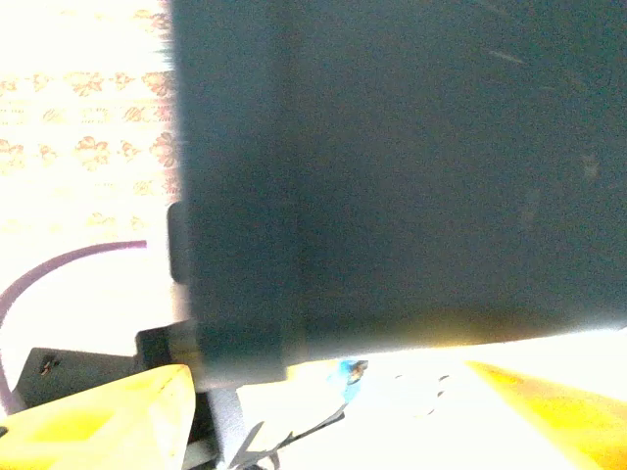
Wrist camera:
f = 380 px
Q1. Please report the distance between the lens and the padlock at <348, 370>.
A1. 12.9cm.

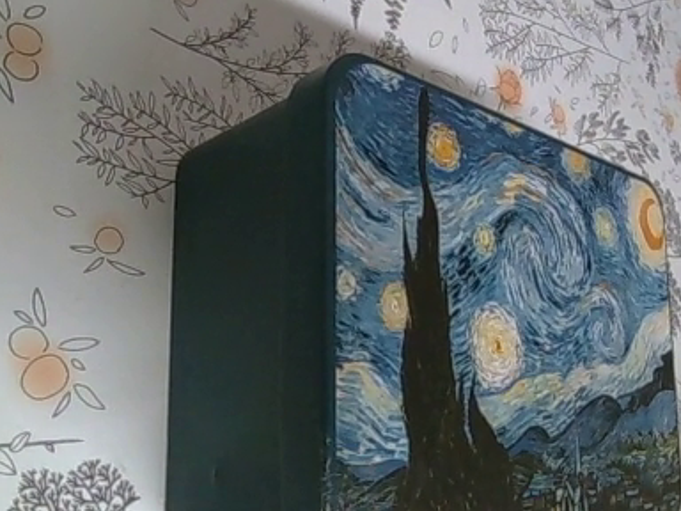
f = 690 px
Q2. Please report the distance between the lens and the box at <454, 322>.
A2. 17.6cm.

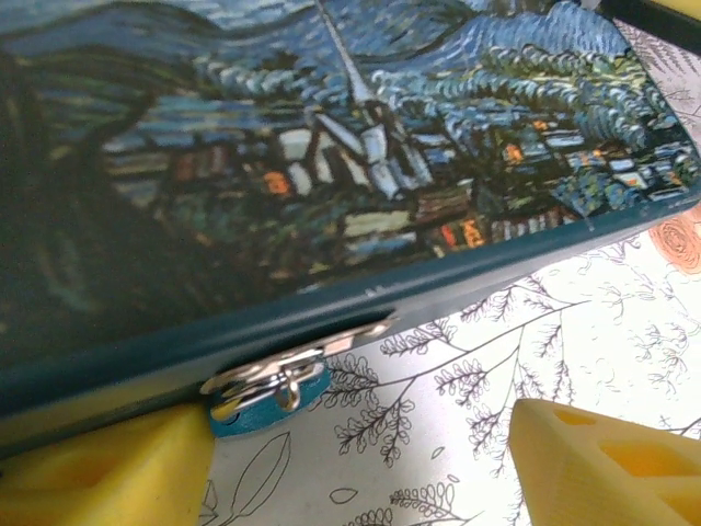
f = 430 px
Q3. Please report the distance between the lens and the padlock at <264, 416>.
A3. 8.9cm.

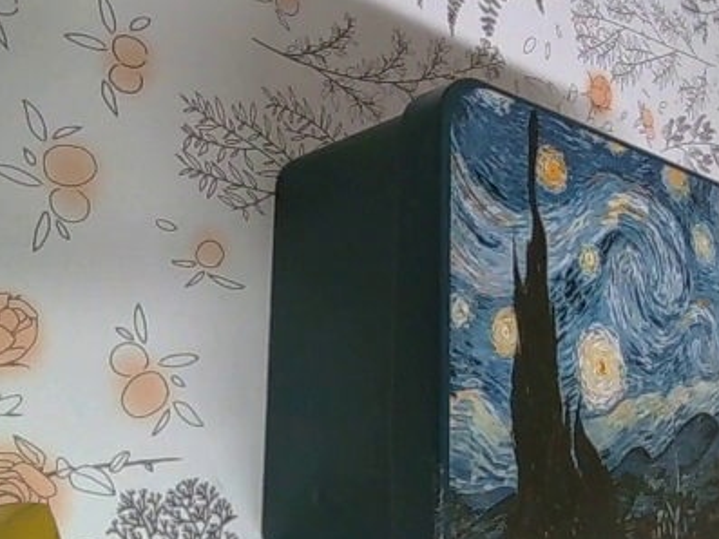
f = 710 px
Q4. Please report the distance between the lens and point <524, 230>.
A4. 17.2cm.

